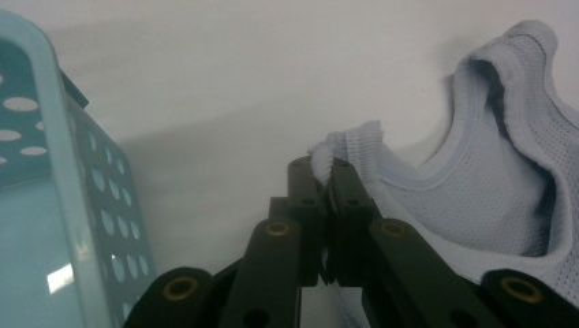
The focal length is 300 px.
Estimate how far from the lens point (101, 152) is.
Somewhere near 4.3 inches.

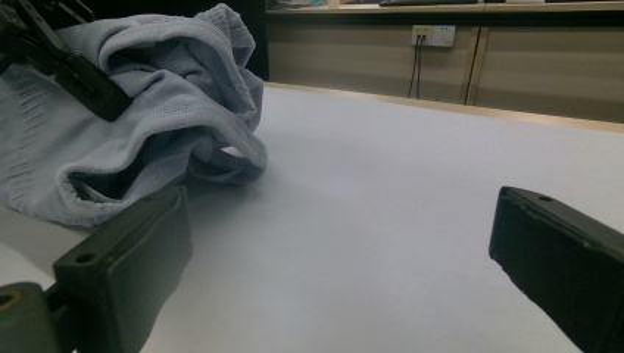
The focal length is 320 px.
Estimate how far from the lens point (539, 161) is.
Somewhere near 11.6 inches.

